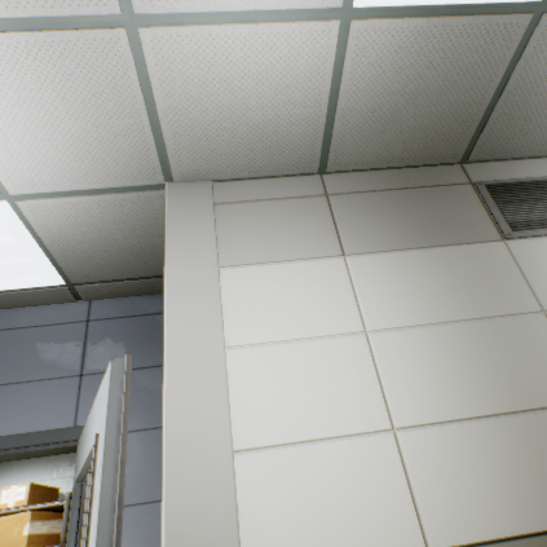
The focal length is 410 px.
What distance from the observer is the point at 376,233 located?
2.53 meters

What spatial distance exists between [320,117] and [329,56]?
0.35m

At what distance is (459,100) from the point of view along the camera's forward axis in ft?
8.08

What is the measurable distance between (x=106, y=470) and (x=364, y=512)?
1.05 metres

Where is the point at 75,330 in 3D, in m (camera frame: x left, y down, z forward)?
(1.66, 0.48, 3.49)

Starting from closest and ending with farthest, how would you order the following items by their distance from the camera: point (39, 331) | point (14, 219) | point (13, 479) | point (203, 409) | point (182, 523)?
point (182, 523)
point (203, 409)
point (14, 219)
point (39, 331)
point (13, 479)

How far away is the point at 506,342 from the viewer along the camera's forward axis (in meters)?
2.13

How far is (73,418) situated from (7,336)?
0.97 meters

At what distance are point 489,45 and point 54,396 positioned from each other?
3.67 meters

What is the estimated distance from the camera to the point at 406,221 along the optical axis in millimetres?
2594

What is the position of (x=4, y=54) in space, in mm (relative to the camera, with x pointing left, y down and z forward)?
(1238, -1005, 1938)

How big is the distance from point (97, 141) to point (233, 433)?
5.77 ft

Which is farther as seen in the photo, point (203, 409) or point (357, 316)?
point (357, 316)

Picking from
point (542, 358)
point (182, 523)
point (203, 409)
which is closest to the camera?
point (182, 523)

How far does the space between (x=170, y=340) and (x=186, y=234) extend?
0.69 meters

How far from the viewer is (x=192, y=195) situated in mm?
2631

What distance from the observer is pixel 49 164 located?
8.05ft

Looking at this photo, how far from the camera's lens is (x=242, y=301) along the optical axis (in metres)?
2.24

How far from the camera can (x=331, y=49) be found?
6.95 ft

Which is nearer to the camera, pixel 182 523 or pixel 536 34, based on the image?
pixel 182 523

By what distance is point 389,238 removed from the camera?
251 centimetres

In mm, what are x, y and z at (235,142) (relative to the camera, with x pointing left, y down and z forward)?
(223, -781, 2501)

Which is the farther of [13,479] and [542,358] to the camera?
[13,479]
